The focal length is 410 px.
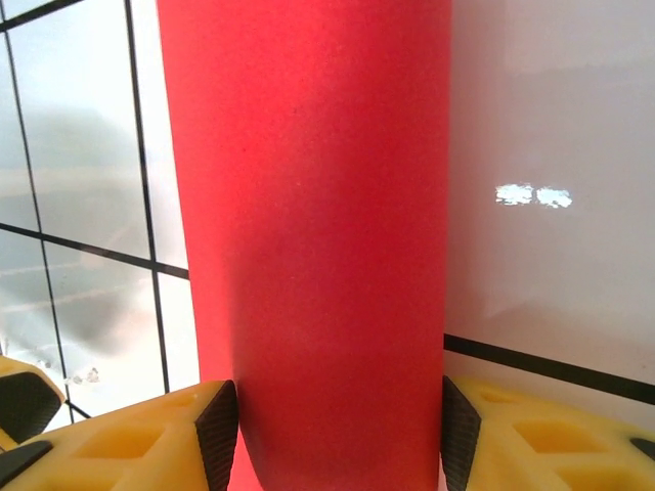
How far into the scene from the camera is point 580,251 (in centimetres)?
7.7

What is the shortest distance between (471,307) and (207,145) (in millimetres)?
67

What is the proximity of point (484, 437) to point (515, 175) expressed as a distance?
4.9 centimetres

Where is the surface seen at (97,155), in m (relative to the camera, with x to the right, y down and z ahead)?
(-0.094, -0.039, 0.164)

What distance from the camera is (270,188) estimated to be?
0.237ft

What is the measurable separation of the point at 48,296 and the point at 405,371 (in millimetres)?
222

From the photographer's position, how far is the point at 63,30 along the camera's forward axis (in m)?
0.160

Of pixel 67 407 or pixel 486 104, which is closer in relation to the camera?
pixel 486 104

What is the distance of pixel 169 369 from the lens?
167 millimetres

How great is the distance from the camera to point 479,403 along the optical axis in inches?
2.91

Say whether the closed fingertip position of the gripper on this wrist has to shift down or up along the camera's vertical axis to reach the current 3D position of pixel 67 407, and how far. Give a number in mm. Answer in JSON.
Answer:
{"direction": "down", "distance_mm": 60}

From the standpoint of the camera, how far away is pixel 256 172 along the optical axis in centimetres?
7.3

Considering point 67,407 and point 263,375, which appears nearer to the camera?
point 263,375

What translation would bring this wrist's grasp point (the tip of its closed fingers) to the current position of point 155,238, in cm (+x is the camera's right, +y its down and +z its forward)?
(-6.8, -3.9, 6.1)

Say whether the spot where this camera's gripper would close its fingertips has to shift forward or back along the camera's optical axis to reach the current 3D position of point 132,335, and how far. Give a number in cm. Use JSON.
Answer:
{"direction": "forward", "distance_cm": 8.5}

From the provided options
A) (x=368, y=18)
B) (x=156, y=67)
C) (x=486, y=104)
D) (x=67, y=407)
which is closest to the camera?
(x=368, y=18)

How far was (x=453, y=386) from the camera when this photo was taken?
83 mm

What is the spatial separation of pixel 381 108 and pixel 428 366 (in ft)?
0.165

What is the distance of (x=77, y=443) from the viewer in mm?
64

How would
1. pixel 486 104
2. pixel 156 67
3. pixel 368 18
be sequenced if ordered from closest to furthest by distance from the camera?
pixel 368 18, pixel 486 104, pixel 156 67

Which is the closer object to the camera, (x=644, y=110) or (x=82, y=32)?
(x=644, y=110)

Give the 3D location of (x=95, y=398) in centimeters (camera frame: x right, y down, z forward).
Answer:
(-12.3, 7.9, 21.3)

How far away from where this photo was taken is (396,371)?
0.256 ft

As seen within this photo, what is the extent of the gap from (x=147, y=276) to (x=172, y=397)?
0.093 meters

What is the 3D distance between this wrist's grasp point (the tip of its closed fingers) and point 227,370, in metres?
0.027

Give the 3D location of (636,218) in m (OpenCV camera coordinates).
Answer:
(0.055, -0.006, 0.071)

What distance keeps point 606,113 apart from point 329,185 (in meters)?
0.051
